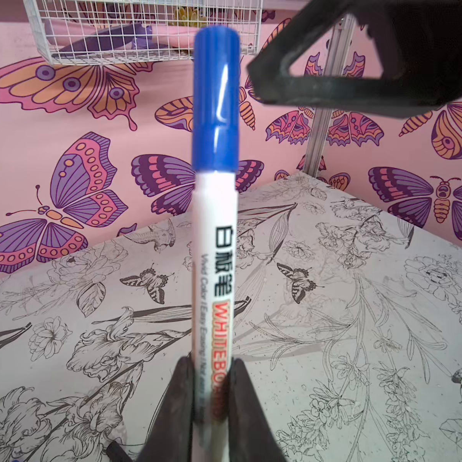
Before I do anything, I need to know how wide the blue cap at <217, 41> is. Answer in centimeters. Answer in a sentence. The true width of the blue cap at <217, 41> is 1.2 centimeters.
